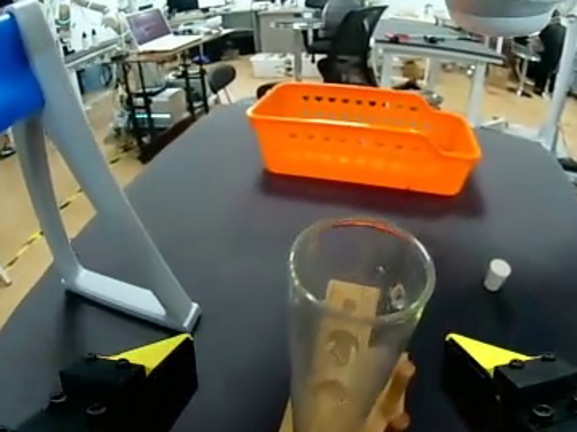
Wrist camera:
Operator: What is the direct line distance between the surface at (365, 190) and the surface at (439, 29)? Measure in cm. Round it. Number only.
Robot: 218
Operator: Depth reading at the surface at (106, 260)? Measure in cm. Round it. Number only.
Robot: 34
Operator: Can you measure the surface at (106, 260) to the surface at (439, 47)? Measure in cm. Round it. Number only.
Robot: 165
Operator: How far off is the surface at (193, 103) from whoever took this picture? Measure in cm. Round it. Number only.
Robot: 262
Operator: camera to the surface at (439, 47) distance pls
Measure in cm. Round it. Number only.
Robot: 139
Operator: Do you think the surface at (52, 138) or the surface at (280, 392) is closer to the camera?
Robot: surface at (52, 138)
